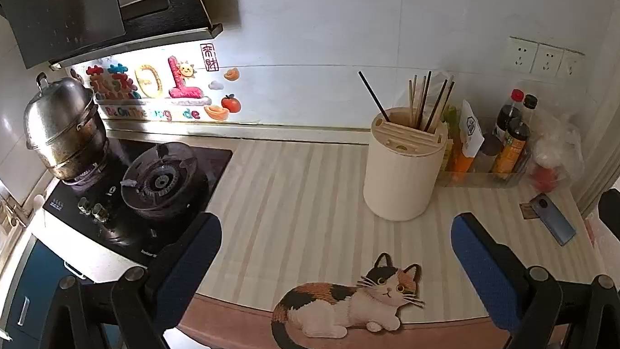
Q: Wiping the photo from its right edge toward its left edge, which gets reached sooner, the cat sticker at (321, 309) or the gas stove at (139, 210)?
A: the cat sticker
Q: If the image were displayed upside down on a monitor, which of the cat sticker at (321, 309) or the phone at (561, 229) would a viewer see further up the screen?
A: the cat sticker
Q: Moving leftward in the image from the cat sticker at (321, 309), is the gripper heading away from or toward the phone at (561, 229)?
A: away from
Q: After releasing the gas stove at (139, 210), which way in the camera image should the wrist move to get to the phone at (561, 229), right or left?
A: right
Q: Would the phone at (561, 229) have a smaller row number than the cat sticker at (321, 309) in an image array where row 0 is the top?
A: yes
